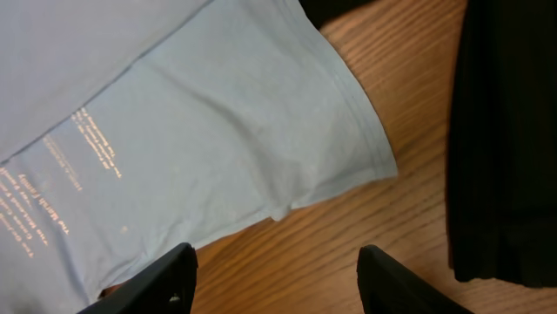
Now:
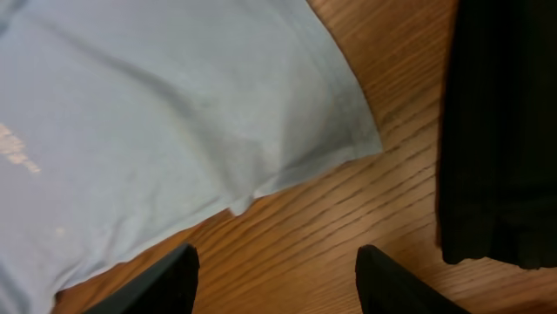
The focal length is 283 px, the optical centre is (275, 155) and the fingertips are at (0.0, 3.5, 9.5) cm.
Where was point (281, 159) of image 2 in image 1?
[316, 177]
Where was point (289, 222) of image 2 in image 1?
[319, 235]
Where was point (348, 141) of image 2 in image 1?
[371, 164]
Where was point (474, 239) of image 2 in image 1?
[481, 258]
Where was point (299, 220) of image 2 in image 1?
[328, 233]
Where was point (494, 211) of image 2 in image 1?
[497, 232]
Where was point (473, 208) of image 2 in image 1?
[478, 229]
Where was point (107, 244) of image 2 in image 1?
[161, 244]
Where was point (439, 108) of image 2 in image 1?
[445, 143]
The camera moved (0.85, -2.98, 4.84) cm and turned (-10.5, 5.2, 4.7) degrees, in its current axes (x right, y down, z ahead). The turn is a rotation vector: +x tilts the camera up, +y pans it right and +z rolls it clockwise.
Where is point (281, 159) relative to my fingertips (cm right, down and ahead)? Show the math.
In image 1: (316, 177)
Lens distortion: small
With the camera's turn undone = (316, 177) rotated by (10.5, -5.2, -4.7) degrees = (290, 123)
Shift in y = 123 − 159 = -36 px
Pixels from centre = 123 − 155 = -32 px
Depth = (focal length × move down − pixels from centre × move ahead) / shift = (283 × (-2.98) − (-32) × 4.84) / (-36) = (-843.34 − (-154.88)) / (-36) = -688.46 / (-36) = 19.1 cm
Right of the camera = (x − centre x) × depth / focal length = (281 − 275) × 19.1 / 283 = 0.4 cm
Down from the camera = (y − centre y) × depth / focal length = (159 − 155) × 19.1 / 283 = 0.3 cm
Offset = (right, down, depth) − fingertips = (0.4, 0.3, 19.1) − (0.0, 3.5, 9.5) = (0.4, -3.2, 9.6) cm
If I closed now, would that point be between the fingertips? no
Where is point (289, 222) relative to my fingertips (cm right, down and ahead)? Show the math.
In image 1: (319, 235)
Lens distortion: small
With the camera's turn undone = (319, 235) rotated by (10.5, -5.2, -4.7) degrees = (296, 178)
Shift in y = 178 − 222 = -44 px
Pixels from centre = 178 − 155 = 23 px
Depth = (focal length × move down − pixels from centre × move ahead) / shift = (283 × (-2.98) − 23 × 4.84) / (-44) = (-843.34 − 111.32) / (-44) = -954.66 / (-44) = 21.7 cm
Right of the camera = (x − centre x) × depth / focal length = (289 − 275) × 21.7 / 283 = 1.1 cm
Down from the camera = (y − centre y) × depth / focal length = (222 − 155) × 21.7 / 283 = 5.1 cm
Offset = (right, down, depth) − fingertips = (1.1, 5.1, 21.7) − (0.0, 3.5, 9.5) = (1.1, 1.6, 12.2) cm
If I closed now, would that point be between the fingertips? no
